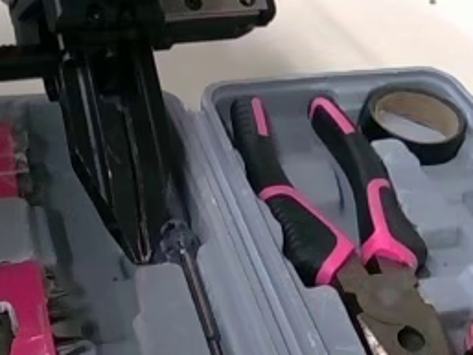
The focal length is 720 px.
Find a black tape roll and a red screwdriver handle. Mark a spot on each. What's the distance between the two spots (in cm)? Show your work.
Black tape roll: pixel (405, 114), depth ≈ 31.2 cm
Red screwdriver handle: pixel (315, 245), depth ≈ 24.6 cm
Offset in the image plane ≈ 7.9 cm
Depth offset = 31.2 - 24.6 = 6.6 cm
Total distance = √(offset in the image plane² + depth offset²) = √(7.9² + 6.6²) = 10.3 cm
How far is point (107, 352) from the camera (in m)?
0.219
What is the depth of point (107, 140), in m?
0.239
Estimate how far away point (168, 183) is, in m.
0.252
